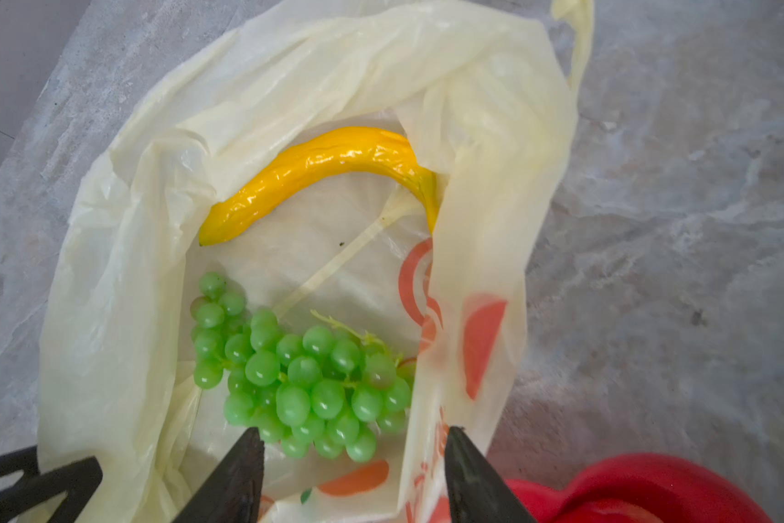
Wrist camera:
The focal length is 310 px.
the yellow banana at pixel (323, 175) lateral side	left
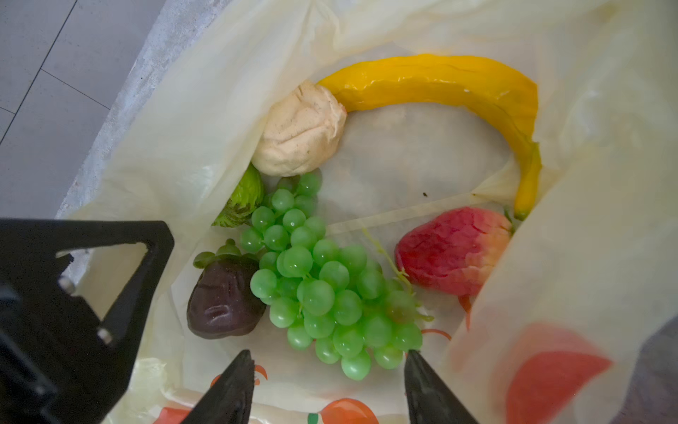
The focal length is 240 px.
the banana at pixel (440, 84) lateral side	right
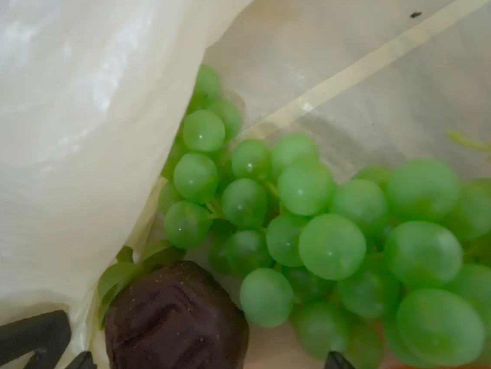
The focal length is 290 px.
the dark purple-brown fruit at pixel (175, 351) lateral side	left
